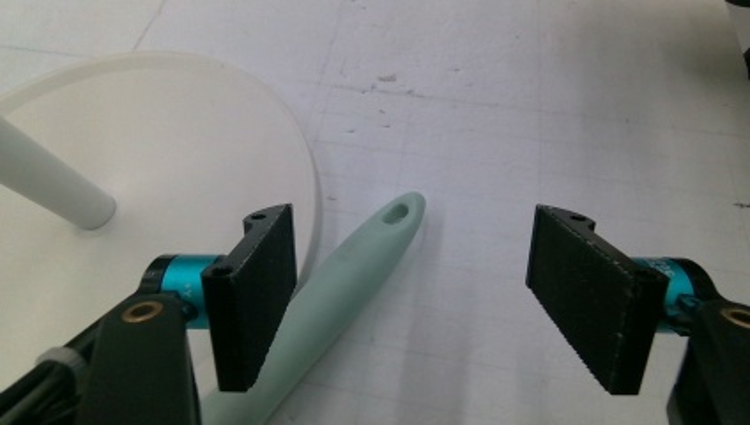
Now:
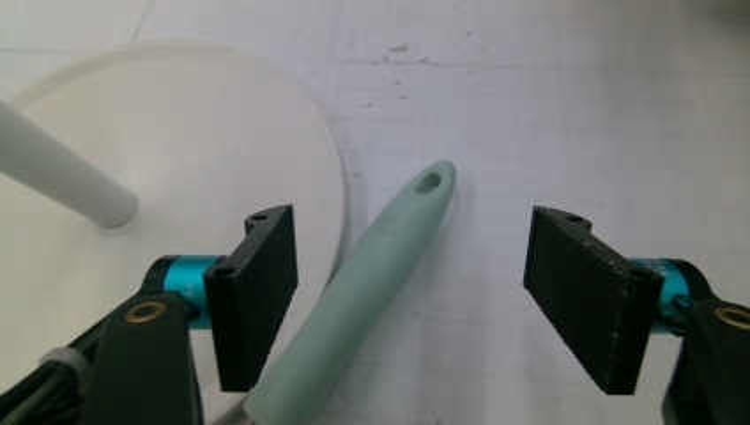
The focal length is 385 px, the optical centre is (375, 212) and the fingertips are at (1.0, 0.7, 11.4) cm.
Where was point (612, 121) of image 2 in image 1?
[585, 166]
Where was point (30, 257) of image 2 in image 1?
[2, 255]
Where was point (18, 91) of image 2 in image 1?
[15, 90]
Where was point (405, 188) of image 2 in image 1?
[373, 217]
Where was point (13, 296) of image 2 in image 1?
out of view
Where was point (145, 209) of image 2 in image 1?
[124, 214]
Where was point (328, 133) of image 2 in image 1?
[307, 155]
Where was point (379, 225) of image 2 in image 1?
[342, 251]
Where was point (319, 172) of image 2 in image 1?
[294, 192]
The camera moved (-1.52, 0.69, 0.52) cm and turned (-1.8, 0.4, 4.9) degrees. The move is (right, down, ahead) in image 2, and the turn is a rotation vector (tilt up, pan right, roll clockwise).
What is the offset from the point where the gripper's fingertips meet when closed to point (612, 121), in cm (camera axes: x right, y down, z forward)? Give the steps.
Match in image 1: (585, 166)
Lens distortion: small
With the camera's turn undone = (585, 166) rotated by (1.8, -0.4, -4.9) degrees = (577, 136)
Shift in x = 577 − 612 = -35 px
Pixels from centre = 577 − 375 = 202 px
Depth = (focal length × move right − pixels from centre × move ahead) / shift = (385 × (-1.52) − 202 × 0.52) / (-35) = (-585.2 − 105.04) / (-35) = -690.24 / (-35) = 19.7 cm
Right of the camera ≈ 12.3 cm
Down from the camera ≈ -4.7 cm
Offset = (right, down, depth) − fingertips = (12.3, -4.7, 19.7) − (1.0, 0.7, 11.4) = (11.3, -5.4, 8.3) cm
If I closed now, would that point be between the fingertips? no
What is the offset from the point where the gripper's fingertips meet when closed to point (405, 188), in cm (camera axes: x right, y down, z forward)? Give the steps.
Match in image 1: (373, 217)
Lens distortion: small
With the camera's turn undone = (373, 217) rotated by (1.8, -0.4, -4.9) degrees = (370, 205)
Shift in x = 370 − 405 = -35 px
Pixels from centre = 370 − 375 = -5 px
Depth = (focal length × move right − pixels from centre × move ahead) / shift = (385 × (-1.52) − (-5) × 0.52) / (-35) = (-585.2 − (-2.6)) / (-35) = -582.6 / (-35) = 16.6 cm
Right of the camera = (x − centre x) × depth / focal length = (405 − 375) × 16.6 / 385 = 1.3 cm
Down from the camera = (y − centre y) × depth / focal length = (188 − 212) × 16.6 / 385 = -1.0 cm
Offset = (right, down, depth) − fingertips = (1.3, -1.0, 16.6) − (1.0, 0.7, 11.4) = (0.3, -1.7, 5.2) cm
If I closed now, would that point be between the fingertips? no
